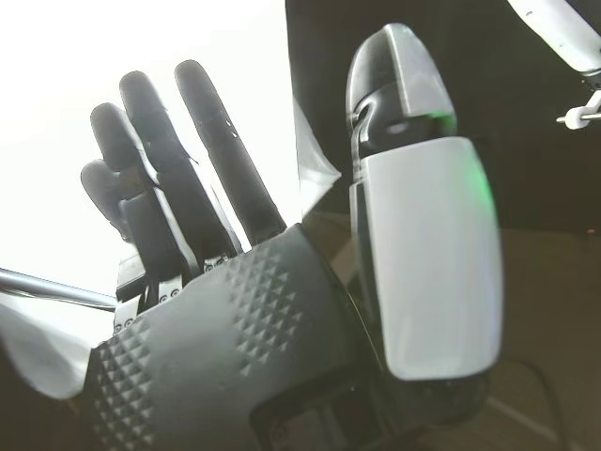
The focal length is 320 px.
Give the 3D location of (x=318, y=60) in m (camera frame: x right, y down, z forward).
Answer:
(0.011, -0.329, 0.526)

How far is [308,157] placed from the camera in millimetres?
672

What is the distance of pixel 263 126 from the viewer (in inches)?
20.65

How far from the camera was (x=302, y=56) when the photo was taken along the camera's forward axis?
0.518 m

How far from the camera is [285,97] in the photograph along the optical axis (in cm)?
53.2

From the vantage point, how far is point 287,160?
623 millimetres

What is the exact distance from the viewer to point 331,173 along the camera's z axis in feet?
2.373

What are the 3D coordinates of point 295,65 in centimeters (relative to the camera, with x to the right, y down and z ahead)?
(-2.9, -32.3, 52.9)

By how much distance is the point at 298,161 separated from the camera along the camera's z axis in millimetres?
663

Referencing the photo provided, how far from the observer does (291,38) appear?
49.1 centimetres

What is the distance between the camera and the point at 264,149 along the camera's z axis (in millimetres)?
555

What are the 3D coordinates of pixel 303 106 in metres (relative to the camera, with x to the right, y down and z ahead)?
(-0.017, -0.285, 0.606)
